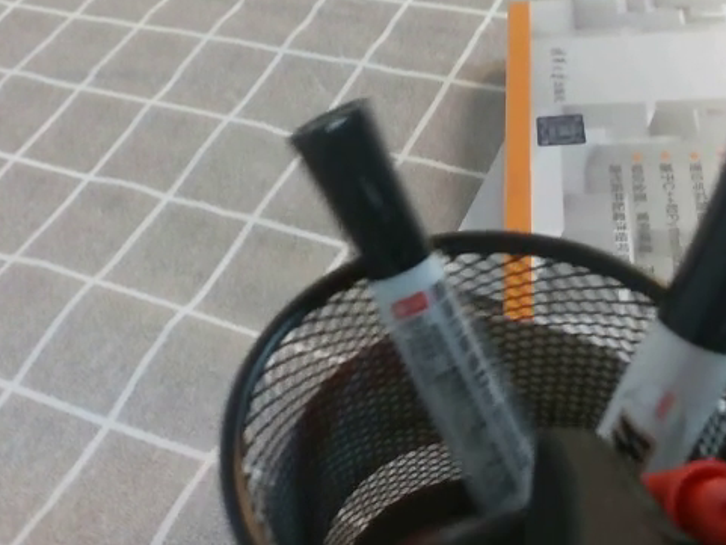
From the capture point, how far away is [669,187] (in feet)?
0.935

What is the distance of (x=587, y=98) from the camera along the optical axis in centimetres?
31.7

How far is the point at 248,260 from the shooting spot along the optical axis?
1.039ft

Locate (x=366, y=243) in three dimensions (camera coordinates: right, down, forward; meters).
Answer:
(0.001, -0.005, 0.158)

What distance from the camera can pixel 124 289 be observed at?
0.315 meters

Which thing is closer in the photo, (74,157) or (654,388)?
(654,388)

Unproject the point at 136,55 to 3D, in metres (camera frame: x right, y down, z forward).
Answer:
(-0.102, -0.098, 0.410)

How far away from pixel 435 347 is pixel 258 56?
262mm

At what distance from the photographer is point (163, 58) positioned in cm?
40.5

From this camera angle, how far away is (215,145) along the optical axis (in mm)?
360

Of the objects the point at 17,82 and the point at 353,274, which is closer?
the point at 353,274

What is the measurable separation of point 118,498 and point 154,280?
0.277ft

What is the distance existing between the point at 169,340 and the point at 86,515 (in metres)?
0.064

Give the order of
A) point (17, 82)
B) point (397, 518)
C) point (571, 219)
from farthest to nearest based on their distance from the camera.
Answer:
point (17, 82), point (571, 219), point (397, 518)

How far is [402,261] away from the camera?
0.522 ft

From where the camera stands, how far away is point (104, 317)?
0.307 meters

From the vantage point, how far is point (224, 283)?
1.021 feet

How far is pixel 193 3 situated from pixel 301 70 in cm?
8.1

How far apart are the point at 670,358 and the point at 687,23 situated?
23.7cm

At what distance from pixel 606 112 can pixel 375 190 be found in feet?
0.590

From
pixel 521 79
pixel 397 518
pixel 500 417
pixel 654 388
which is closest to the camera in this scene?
pixel 654 388

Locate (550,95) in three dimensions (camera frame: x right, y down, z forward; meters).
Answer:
(0.064, -0.060, 0.320)
